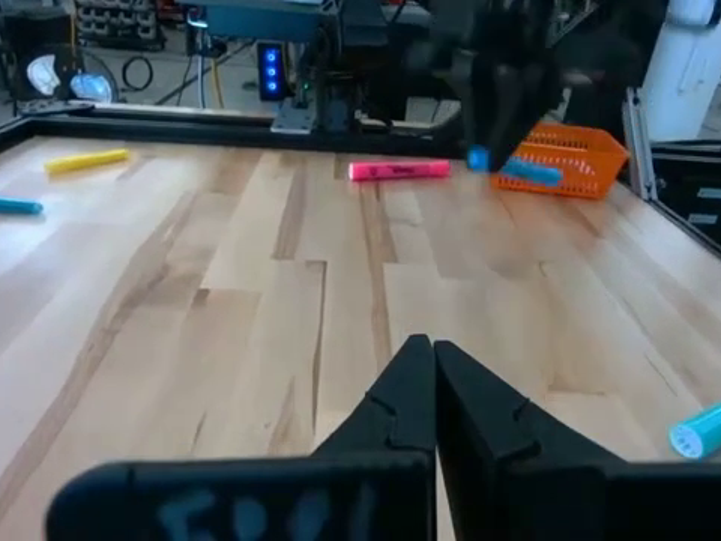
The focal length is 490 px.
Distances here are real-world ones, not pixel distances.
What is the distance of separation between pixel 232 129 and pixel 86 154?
0.534ft

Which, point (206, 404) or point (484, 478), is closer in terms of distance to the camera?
point (484, 478)

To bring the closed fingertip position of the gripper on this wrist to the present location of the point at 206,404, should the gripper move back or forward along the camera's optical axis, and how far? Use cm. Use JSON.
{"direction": "forward", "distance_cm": 14.4}

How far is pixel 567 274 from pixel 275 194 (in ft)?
0.937

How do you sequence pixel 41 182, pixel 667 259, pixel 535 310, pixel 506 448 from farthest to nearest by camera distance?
pixel 41 182, pixel 667 259, pixel 535 310, pixel 506 448

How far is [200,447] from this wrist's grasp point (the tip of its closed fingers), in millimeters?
163

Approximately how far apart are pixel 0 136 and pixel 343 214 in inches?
15.50

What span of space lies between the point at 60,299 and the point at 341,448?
32.6 cm

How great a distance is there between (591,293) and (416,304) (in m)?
0.140

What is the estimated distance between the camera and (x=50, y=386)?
0.259 m

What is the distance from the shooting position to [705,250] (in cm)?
43.9

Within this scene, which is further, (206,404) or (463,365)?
(206,404)

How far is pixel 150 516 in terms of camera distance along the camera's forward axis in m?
0.037

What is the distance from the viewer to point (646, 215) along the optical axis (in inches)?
19.88

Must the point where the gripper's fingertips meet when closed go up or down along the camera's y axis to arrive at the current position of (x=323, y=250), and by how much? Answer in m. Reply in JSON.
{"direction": "up", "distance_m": 0.037}

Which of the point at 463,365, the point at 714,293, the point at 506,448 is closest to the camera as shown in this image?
the point at 506,448

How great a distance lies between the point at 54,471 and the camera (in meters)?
0.216

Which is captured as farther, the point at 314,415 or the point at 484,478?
the point at 314,415

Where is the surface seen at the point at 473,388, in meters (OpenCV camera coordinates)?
(0.019, 0.019, 0.078)

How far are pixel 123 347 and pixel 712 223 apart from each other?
0.748 meters

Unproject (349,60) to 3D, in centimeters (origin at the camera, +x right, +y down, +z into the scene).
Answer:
(-1.2, -24.4, 57.0)

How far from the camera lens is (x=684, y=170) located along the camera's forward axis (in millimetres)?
629

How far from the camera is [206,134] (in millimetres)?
614

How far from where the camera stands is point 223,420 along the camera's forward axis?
0.244 meters

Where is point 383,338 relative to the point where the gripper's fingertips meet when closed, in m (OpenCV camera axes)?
(-0.003, 0.023, 0.196)

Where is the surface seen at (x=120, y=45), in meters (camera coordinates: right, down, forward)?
(-2.348, -2.209, 4.936)

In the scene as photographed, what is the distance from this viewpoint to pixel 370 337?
0.305 meters
